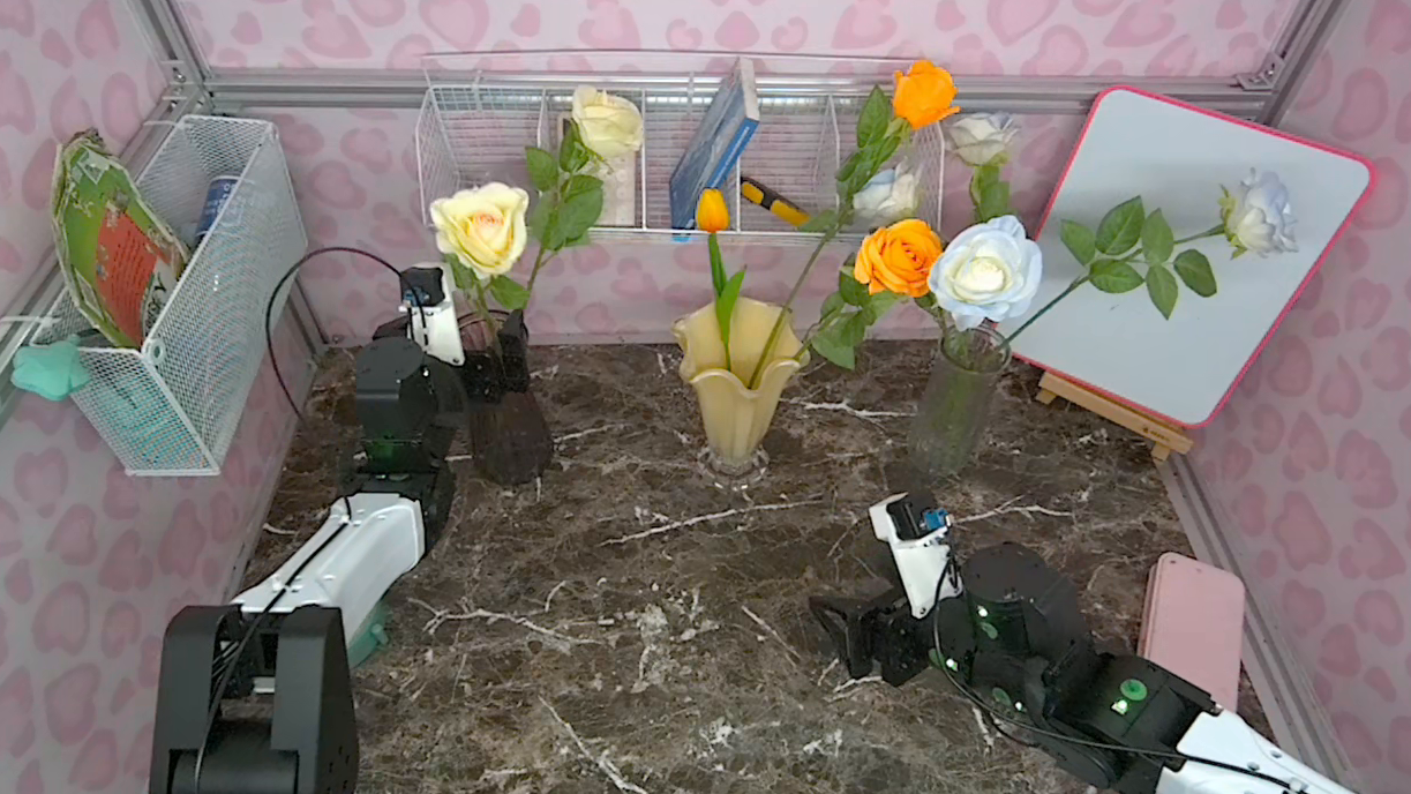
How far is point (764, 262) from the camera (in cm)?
118.0
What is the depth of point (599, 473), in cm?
109.3
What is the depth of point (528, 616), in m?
0.965
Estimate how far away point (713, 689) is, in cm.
90.6
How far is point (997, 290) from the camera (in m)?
0.673
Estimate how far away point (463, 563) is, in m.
1.011
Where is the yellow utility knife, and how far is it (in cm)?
(759, 192), 99.8 cm
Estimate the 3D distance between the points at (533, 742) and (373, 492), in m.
0.351
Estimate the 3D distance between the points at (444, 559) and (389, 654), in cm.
12.5
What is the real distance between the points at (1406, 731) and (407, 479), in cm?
96.5
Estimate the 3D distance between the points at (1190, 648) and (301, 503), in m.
1.023
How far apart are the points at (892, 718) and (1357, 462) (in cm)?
55.4
